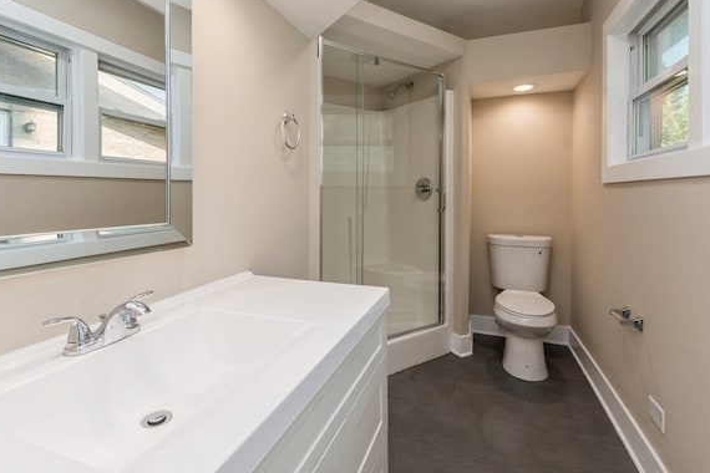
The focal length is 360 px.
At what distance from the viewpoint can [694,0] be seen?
3.95 feet

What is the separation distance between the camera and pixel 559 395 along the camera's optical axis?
212cm

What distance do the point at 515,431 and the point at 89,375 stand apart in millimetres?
1847

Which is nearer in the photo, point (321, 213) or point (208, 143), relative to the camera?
point (208, 143)

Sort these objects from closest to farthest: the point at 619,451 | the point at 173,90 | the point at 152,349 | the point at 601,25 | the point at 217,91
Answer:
the point at 152,349 → the point at 173,90 → the point at 217,91 → the point at 619,451 → the point at 601,25

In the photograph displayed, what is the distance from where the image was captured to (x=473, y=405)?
2010 mm

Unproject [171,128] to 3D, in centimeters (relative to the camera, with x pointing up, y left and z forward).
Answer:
(32, 55, 104)

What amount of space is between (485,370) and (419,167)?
150 cm

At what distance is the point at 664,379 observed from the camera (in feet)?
4.60

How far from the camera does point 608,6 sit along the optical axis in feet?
6.38

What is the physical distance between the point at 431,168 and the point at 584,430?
1.79 m

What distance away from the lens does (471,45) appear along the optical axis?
2.50 m

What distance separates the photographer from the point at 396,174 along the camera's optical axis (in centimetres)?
278

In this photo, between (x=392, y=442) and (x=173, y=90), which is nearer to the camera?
(x=173, y=90)

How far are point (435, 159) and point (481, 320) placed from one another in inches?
55.4

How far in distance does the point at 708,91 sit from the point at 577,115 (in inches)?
61.9

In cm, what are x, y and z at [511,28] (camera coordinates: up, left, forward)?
(157, -117, 269)

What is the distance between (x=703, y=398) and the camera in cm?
117

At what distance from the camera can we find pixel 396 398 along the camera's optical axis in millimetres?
2054

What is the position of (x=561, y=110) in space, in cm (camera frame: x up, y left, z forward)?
(96, -156, 274)

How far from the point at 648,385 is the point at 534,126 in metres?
1.95

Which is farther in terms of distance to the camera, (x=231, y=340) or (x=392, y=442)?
(x=392, y=442)

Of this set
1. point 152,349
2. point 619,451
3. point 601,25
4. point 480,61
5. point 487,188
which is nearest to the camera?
point 152,349
